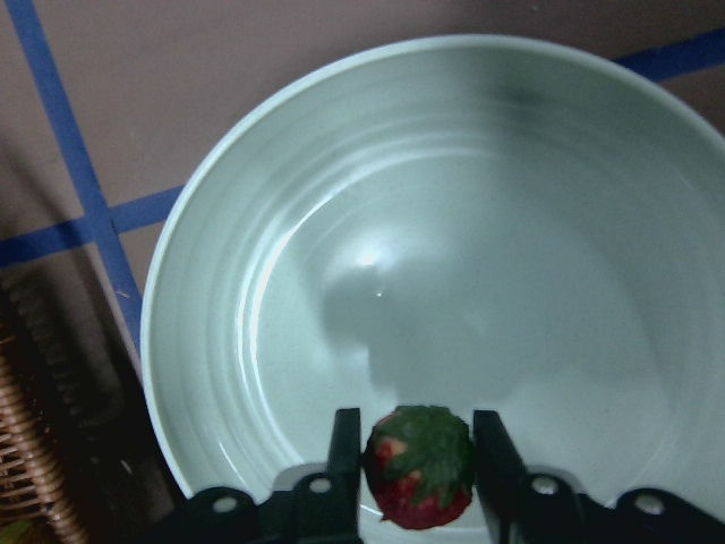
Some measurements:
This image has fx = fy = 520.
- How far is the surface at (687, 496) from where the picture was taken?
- 6.9in
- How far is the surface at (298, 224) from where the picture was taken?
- 6.9in
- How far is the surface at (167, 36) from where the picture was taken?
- 6.7in
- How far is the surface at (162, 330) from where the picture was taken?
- 6.8in
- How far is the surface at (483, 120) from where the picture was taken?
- 6.3in
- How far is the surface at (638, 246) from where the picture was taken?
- 6.6in
